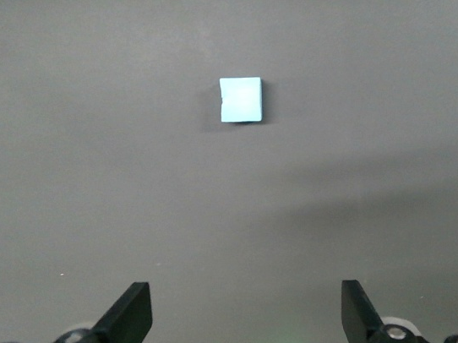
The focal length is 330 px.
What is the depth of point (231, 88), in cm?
47.8
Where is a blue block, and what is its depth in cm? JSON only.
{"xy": [240, 92], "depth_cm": 47.9}
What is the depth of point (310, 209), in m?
0.576
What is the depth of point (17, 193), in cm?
56.4
